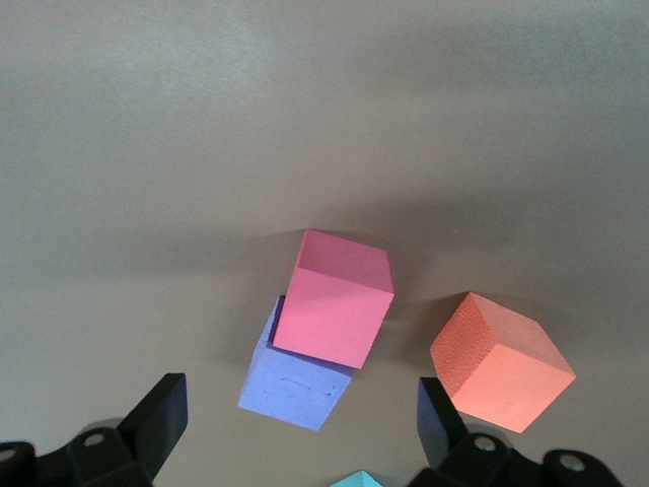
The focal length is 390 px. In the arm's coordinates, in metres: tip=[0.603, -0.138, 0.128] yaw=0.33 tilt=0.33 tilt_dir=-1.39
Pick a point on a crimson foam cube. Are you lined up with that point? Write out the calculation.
Crimson foam cube: at (341, 293)
Where the gripper would land: (316, 301)
Gap right in the picture ≈ 0.015 m
Gap up in the picture ≈ 0.006 m
Picture right, in the arm's axes = (cos(yaw), sin(yaw)) = (cos(0.33), sin(0.33)) = (0.946, 0.324)
Picture up, in the arm's axes = (-sin(yaw), cos(yaw)) = (-0.324, 0.946)
Move = gap right * picture right + gap up * picture up = 0.015 * (0.946, 0.324) + 0.006 * (-0.324, 0.946) = (0.012, 0.011) m
Goal = tip + move = (0.603, -0.138) + (0.012, 0.011) = (0.615, -0.127) m
Length of the move = sqrt(0.012^2 + 0.011^2) = 0.016 m
Lined up (within 0.02 m)? 0.016 < 0.02, so yes
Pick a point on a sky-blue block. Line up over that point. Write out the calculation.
Sky-blue block: at (291, 388)
Where the gripper would land: (316, 301)
Gap right in the picture ≈ -0.020 m
Gap up in the picture ≈ -0.069 m
Picture right, in the arm's axes = (cos(yaw), sin(yaw)) = (cos(0.33), sin(0.33)) = (0.946, 0.324)
Picture up, in the arm's axes = (-sin(yaw), cos(yaw)) = (-0.324, 0.946)
Move = gap right * picture right + gap up * picture up = -0.020 * (0.946, 0.324) + (-0.069) * (-0.324, 0.946) = (0.003, -0.072) m
Goal = tip + move = (0.603, -0.138) + (0.003, -0.072) = (0.606, -0.210) m
Length of the move = sqrt(0.003^2 + (-0.072)^2) = 0.072 m
Lined up to begin with (within 0.02 m)? 0.072 >= 0.02, so no
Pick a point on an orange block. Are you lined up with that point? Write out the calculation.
Orange block: at (503, 370)
Where the gripper would land: (316, 301)
Gap right in the picture ≈ 0.118 m
Gap up in the picture ≈ -0.052 m
Picture right, in the arm's axes = (cos(yaw), sin(yaw)) = (cos(0.33), sin(0.33)) = (0.946, 0.324)
Picture up, in the arm's axes = (-sin(yaw), cos(yaw)) = (-0.324, 0.946)
Move = gap right * picture right + gap up * picture up = 0.118 * (0.946, 0.324) + (-0.052) * (-0.324, 0.946) = (0.128, -0.011) m
Goal = tip + move = (0.603, -0.138) + (0.128, -0.011) = (0.731, -0.149) m
Length of the move = sqrt(0.128^2 + (-0.011)^2) = 0.128 m
Lined up (within 0.02 m)? 0.128 >= 0.02, so no
